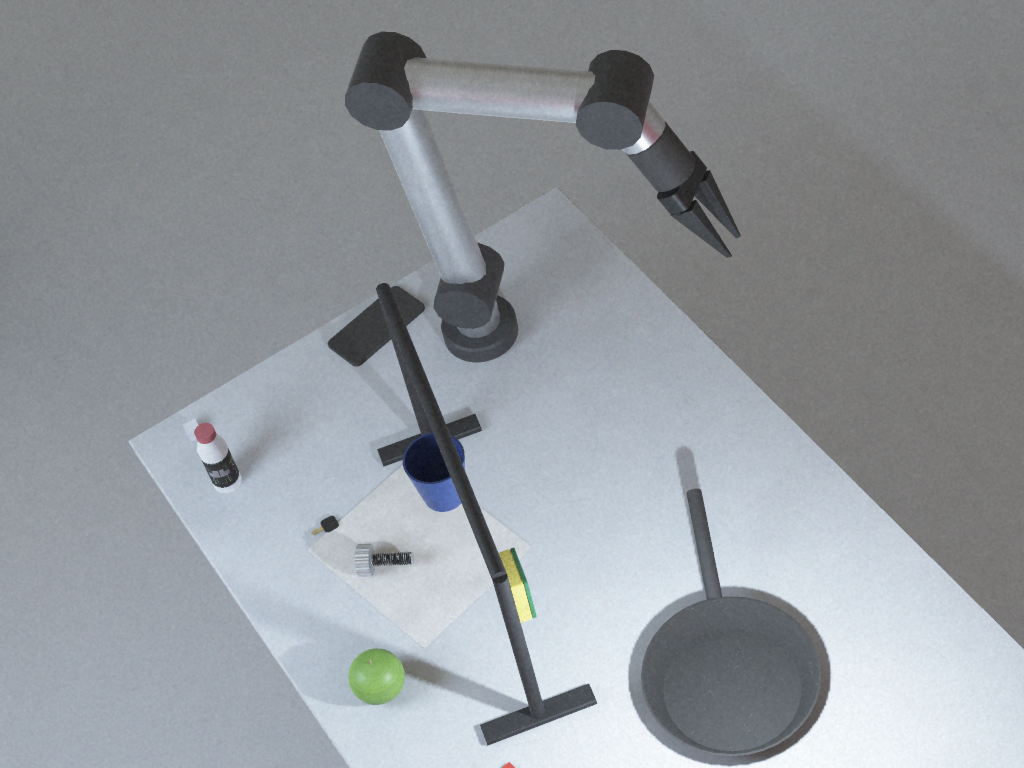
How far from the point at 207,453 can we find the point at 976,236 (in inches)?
71.90

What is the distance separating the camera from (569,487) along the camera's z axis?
2778mm

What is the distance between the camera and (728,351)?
148.81 inches

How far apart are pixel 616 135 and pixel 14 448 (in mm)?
1869

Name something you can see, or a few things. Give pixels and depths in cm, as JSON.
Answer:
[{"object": "bolt", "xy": [373, 559], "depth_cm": 271.2}, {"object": "cup", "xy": [432, 472], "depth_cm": 248.0}]

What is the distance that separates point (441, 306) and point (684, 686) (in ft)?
2.309

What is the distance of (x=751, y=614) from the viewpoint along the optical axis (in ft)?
8.452

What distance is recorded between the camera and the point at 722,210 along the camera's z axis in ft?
8.727

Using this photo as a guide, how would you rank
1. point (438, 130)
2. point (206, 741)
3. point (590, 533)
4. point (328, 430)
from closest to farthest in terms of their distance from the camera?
point (590, 533)
point (328, 430)
point (206, 741)
point (438, 130)

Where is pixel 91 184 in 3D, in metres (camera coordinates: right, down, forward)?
(-0.975, -0.462, 4.338)

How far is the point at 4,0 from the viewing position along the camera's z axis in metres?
4.793

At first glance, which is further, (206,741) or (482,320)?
(206,741)

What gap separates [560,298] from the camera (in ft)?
9.847

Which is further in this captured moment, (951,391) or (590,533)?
(951,391)

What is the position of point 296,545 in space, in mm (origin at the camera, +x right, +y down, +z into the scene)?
(-321, 240, 2786)

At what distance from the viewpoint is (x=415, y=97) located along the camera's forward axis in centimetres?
252.8

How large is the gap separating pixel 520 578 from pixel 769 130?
6.717ft

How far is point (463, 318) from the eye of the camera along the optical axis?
2.873 meters
